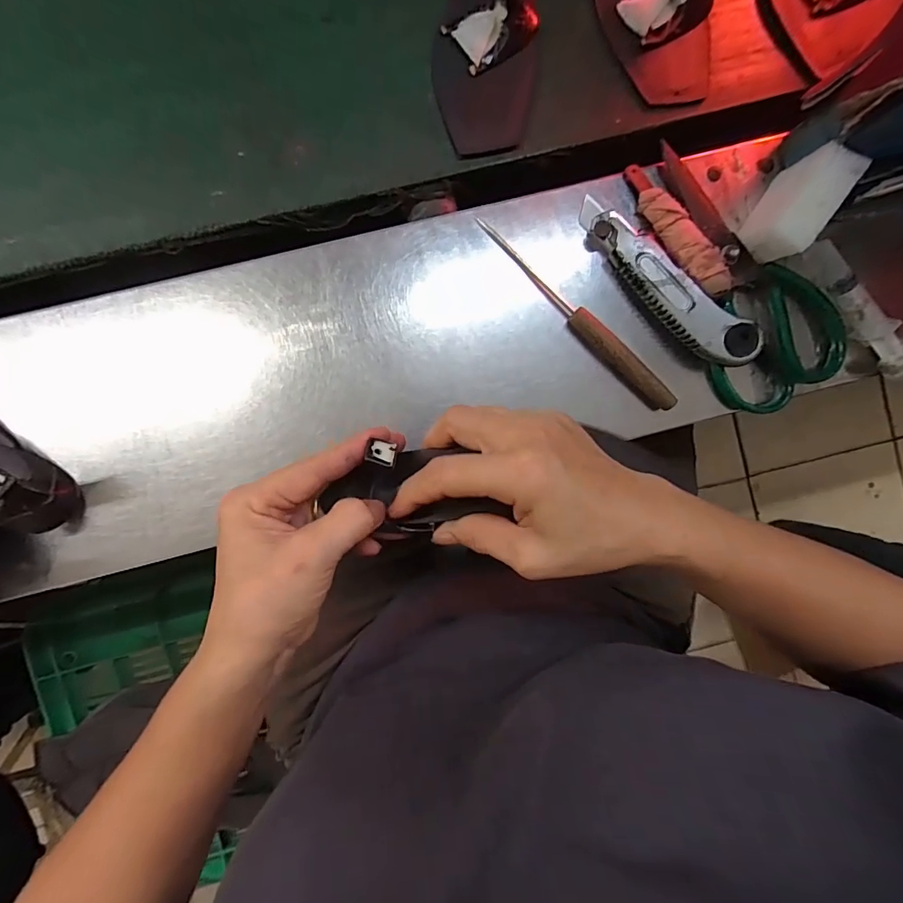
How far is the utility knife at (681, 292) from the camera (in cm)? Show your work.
Edges: (579, 213), (757, 358)
Actual span parallel to the image plane: about 16.6 cm
Apparent span = sqrt((757 - 579)^2 + (358 - 213)^2) = 230 px
Focal length: about 470 px
Depth = focal length * actual span / apparent span = 470 * 16.6 / 230 = 33.9 cm
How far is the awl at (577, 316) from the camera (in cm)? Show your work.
Edges: (475, 219), (672, 407)
Actual span parallel to the image plane: about 20.2 cm
Apparent span = sqrt((672 - 475)^2 + (407 - 219)^2) = 272 px
Depth = focal length * actual span / apparent span = 470 * 20.2 / 272 = 34.9 cm
